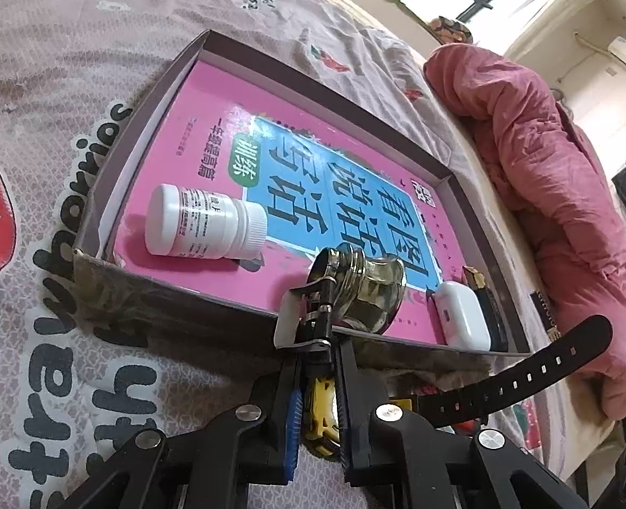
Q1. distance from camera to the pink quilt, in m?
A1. 0.610

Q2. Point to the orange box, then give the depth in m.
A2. Not in the image.

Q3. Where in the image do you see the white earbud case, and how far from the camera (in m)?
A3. [461, 317], 0.203 meters

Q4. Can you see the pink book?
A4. Yes.

